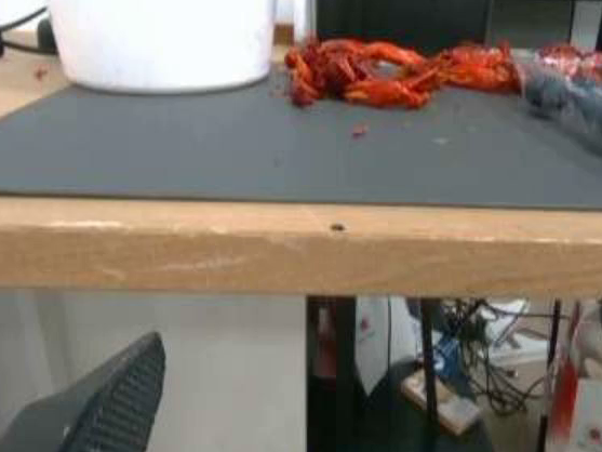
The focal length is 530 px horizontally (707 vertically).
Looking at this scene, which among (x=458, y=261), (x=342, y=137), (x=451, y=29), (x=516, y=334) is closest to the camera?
(x=458, y=261)

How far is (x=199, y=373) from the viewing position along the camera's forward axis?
3.374 feet

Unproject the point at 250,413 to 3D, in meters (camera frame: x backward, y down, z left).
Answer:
(-1.054, 0.284, 0.102)

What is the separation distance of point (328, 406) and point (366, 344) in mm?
150

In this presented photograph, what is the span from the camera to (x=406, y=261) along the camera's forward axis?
0.227 meters

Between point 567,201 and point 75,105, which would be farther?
point 75,105

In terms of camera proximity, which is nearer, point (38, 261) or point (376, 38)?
point (38, 261)

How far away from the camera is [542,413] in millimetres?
1380

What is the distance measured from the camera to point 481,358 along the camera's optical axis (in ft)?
5.142

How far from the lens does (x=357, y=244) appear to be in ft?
0.744

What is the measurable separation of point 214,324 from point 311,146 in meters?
0.712

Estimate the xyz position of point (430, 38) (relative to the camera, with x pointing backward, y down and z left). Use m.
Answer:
(-0.708, -0.186, -0.173)

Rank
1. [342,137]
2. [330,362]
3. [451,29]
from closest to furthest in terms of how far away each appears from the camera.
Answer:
[342,137] < [451,29] < [330,362]

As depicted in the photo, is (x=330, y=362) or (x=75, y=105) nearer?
(x=75, y=105)

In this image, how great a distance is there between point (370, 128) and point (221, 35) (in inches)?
6.14

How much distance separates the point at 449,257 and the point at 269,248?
0.078m

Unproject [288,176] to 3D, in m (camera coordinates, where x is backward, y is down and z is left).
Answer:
(-0.283, -0.019, 0.007)

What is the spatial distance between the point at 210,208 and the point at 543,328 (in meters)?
1.754

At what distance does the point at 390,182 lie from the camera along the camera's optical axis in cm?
27.8

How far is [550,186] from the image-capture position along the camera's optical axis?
10.81 inches

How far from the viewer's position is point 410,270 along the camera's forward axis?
0.750 ft

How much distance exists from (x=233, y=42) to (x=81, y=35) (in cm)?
12.1

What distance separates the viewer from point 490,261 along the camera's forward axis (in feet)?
0.742
